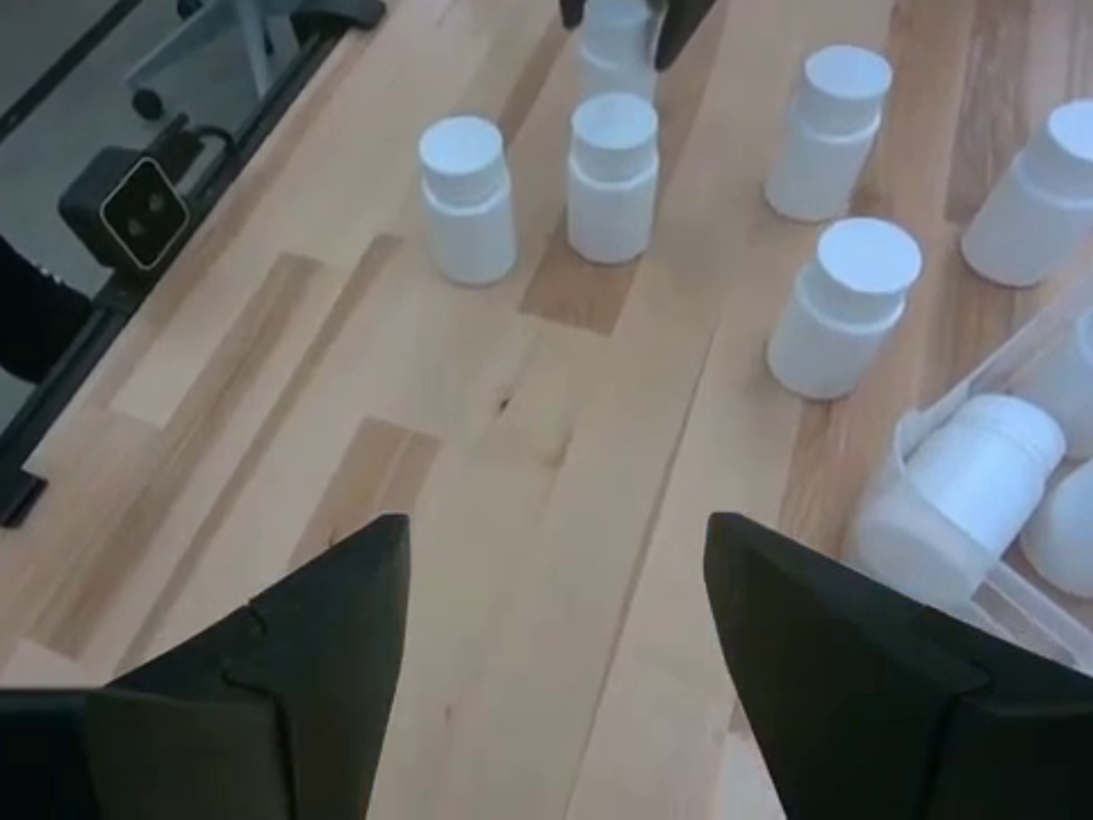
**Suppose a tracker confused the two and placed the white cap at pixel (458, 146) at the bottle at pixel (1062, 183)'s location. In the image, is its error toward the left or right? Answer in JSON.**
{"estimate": "right"}

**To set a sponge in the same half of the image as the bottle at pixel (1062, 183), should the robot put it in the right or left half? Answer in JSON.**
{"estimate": "right"}

